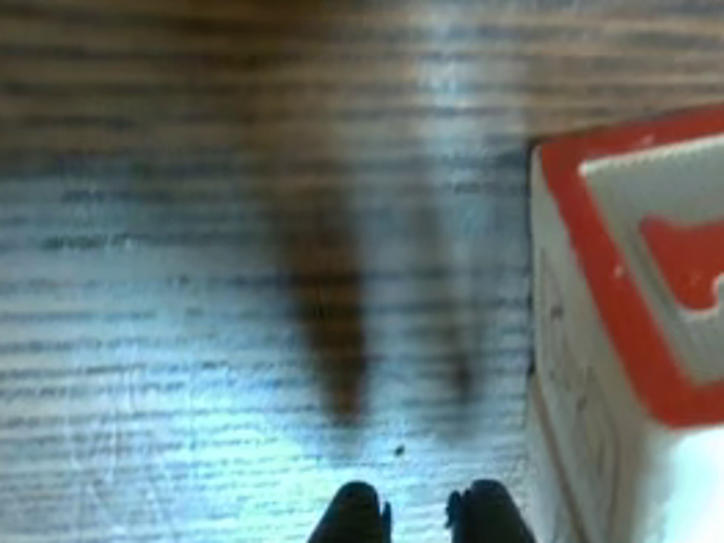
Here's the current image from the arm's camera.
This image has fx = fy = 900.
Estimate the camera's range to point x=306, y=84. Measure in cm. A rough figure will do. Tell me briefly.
Looking through the camera, point x=306, y=84 is about 7 cm away.
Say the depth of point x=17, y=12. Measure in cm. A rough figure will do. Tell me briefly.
The camera is separated from point x=17, y=12 by 6 cm.
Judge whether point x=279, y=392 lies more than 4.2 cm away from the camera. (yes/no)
Yes.
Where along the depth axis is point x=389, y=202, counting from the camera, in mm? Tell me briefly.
Point x=389, y=202 sits 77 mm from the camera.
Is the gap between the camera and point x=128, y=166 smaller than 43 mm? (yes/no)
No.
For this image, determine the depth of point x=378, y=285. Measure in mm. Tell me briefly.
The camera sees point x=378, y=285 at a depth of 84 mm.
